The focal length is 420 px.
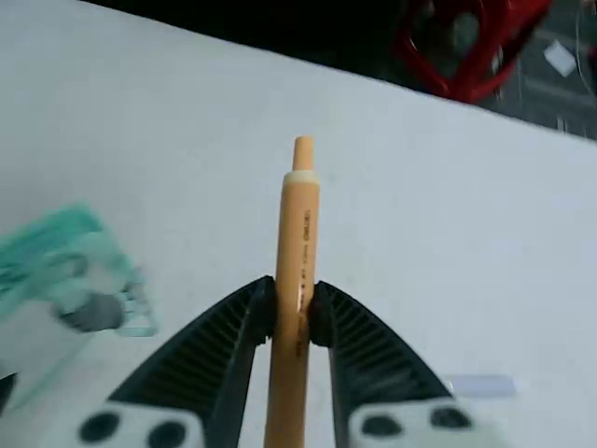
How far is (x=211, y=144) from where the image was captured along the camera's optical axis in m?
0.391

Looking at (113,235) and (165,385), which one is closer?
(165,385)

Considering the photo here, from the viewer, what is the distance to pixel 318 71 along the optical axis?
439 mm

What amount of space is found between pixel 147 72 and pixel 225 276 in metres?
0.211

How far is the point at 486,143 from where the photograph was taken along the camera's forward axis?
17.47 inches

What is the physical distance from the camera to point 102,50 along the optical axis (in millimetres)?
401

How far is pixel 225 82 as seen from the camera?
41.4 centimetres

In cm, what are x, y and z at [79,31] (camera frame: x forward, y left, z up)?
(40.4, 21.8, 18.5)

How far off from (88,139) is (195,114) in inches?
3.77

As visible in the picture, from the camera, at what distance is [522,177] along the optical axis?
43.8cm

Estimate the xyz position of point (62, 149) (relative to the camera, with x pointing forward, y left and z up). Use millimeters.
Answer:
(367, 213, 65)

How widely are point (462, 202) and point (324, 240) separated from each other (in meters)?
0.147

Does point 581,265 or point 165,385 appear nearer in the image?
point 165,385

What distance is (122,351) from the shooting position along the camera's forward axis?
324mm

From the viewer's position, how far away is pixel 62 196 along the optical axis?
0.355 m

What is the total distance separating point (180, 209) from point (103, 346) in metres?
0.124

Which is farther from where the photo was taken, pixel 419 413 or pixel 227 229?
pixel 227 229

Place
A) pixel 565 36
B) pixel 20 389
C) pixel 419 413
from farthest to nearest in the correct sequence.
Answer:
pixel 565 36 > pixel 20 389 > pixel 419 413

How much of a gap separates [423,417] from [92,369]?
31.0 cm

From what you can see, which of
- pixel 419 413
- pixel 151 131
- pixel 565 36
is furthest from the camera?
pixel 565 36

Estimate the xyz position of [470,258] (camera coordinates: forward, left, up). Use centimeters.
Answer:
(39.9, -15.5, -3.2)

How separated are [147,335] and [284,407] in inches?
9.21

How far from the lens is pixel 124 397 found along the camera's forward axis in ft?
0.272
